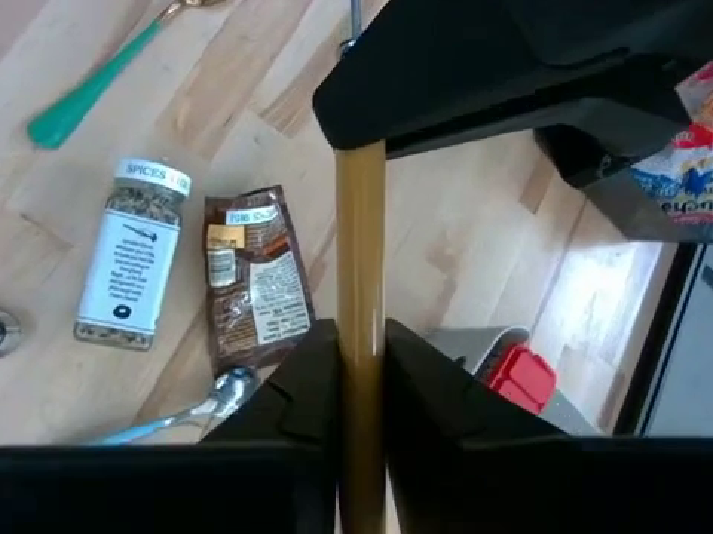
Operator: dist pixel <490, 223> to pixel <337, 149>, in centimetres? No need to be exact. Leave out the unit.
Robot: 36
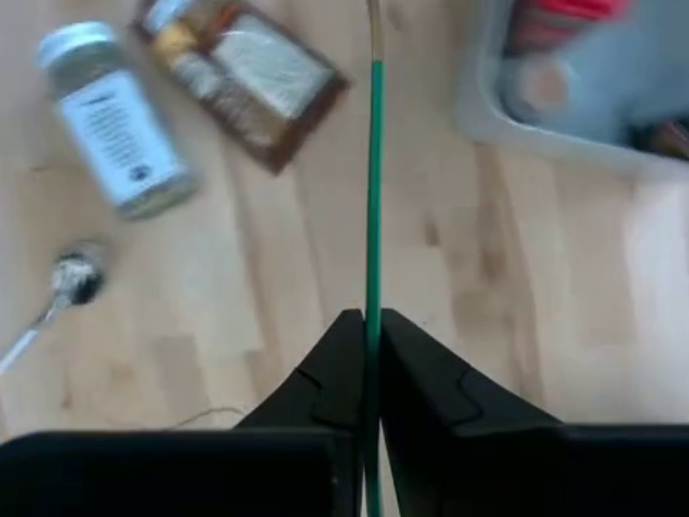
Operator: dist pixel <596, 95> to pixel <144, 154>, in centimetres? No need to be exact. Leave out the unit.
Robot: 30
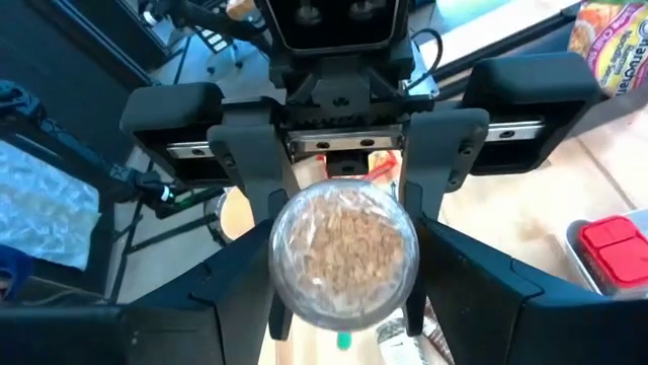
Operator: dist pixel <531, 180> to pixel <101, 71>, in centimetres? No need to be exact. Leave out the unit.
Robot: 331
